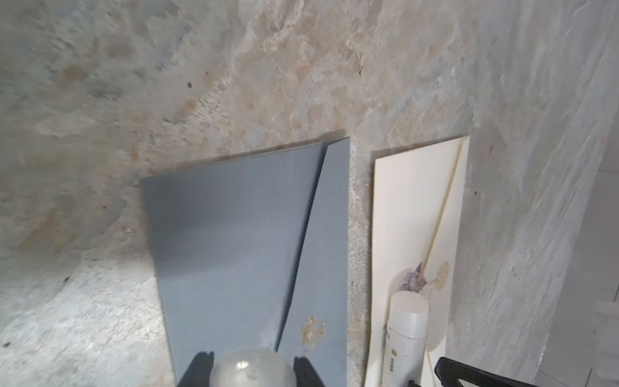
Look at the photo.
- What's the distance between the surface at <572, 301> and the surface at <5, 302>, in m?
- 0.743 m.
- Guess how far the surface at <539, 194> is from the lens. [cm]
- 38.8 cm.
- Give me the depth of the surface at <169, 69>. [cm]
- 10.5 cm.
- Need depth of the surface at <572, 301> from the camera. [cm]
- 59.0 cm.
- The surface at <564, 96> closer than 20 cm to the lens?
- Nope.
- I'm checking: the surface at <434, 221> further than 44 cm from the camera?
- Nope.
